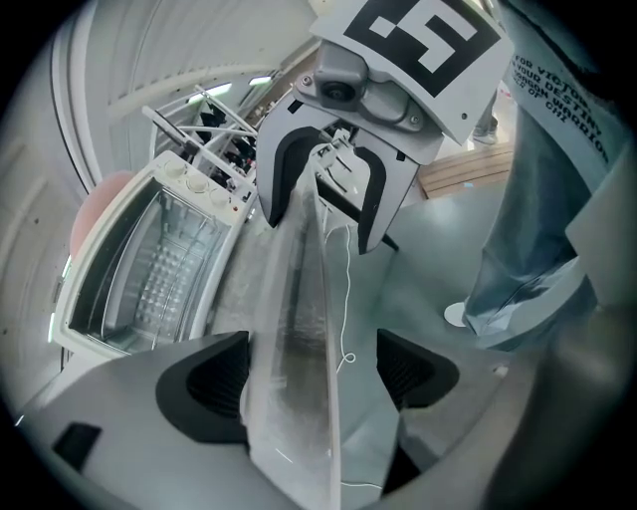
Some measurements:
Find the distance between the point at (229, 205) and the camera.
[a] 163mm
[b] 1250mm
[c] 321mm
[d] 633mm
c

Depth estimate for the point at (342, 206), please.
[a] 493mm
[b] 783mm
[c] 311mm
a

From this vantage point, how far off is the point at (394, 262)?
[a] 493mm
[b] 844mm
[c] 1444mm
b

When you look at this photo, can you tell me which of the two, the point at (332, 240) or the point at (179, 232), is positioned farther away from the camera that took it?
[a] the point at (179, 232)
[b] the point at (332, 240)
b

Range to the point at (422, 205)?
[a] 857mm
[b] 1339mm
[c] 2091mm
a

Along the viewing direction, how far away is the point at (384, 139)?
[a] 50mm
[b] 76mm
b

